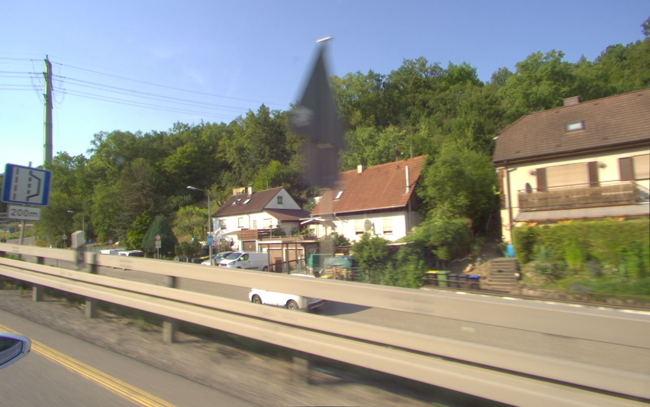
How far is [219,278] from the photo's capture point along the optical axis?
91.1 feet

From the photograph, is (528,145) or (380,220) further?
(380,220)

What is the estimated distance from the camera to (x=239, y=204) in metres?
44.7

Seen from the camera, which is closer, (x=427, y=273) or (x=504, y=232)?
(x=427, y=273)

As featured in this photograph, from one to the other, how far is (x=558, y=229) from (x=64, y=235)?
74.8 metres

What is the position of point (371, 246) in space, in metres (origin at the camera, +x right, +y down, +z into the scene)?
(2.61, 1.97, 18.79)

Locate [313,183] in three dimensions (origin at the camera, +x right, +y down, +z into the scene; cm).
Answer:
(-12, -24, 318)

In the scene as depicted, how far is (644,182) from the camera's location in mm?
17259

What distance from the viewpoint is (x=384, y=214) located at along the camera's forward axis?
28.2 metres

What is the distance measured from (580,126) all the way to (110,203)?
7499 centimetres

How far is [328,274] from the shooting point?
73.8 ft

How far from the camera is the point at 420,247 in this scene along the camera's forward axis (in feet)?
65.4

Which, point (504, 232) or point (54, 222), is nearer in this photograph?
point (504, 232)

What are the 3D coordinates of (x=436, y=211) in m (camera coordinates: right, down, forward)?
(8.30, 0.16, 24.84)

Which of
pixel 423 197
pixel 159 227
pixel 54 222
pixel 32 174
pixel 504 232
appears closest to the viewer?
pixel 32 174

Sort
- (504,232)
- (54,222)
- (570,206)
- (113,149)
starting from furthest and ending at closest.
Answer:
1. (113,149)
2. (54,222)
3. (504,232)
4. (570,206)

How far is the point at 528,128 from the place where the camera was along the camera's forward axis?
22725 millimetres

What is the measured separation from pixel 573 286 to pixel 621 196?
19.2 feet

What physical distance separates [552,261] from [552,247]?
0.67 meters

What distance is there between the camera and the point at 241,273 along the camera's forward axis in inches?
1202

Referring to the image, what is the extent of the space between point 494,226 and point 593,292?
15.4 metres

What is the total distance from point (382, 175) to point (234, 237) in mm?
21908

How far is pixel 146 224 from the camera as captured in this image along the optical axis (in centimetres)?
4156
